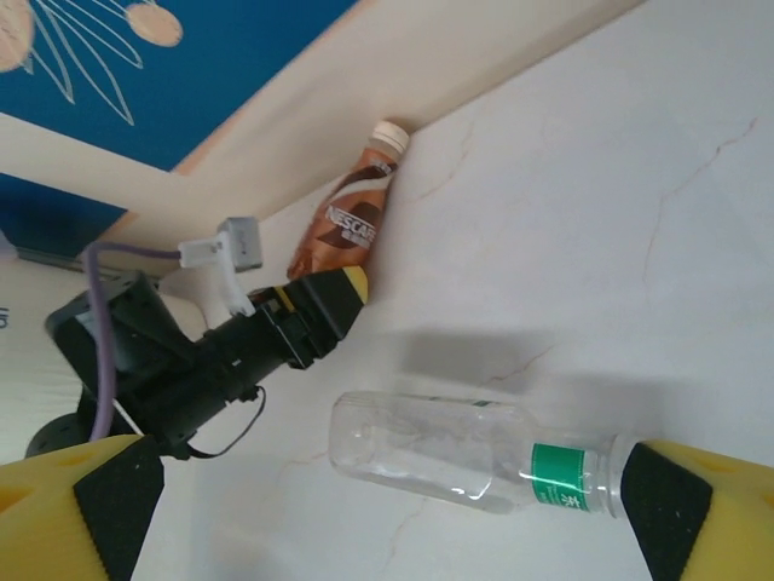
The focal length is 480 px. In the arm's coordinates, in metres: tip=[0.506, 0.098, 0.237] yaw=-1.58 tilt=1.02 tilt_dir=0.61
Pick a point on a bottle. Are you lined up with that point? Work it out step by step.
Bottle: at (472, 453)
Spot straight below the gripper: (681, 446)
Error right in the picture ≈ -0.098 m
Error up in the picture ≈ -0.005 m
Picture right, in the arm's axes = (cos(yaw), sin(yaw)) = (cos(-1.58), sin(-1.58)) = (-0.009, -1.000)
Picture up, in the arm's axes = (-sin(yaw), cos(yaw)) = (1.000, -0.009)
Move = error right × picture right + error up × picture up = -0.098 × (-0.009, -1.000) + (-0.005) × (1.000, -0.009) = (-0.004, 0.098) m
Target = tip + move = (0.506, 0.098) + (-0.004, 0.098) = (0.502, 0.196) m
Length of the move = √((-0.004)² + 0.098²) = 0.098 m
Lined up (within 0.02 m)? 0.098 ≥ 0.02, so no
